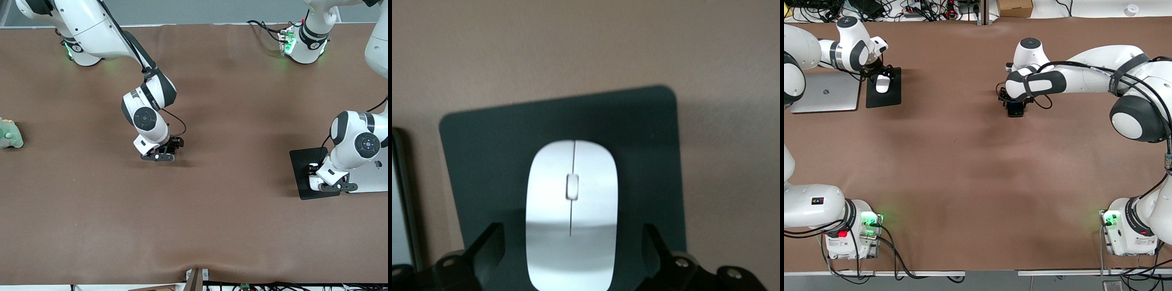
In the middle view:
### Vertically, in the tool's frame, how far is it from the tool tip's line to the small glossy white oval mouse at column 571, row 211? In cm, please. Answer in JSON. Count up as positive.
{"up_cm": 2.3}

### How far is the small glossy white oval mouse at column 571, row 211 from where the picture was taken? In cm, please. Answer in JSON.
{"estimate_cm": 14.8}

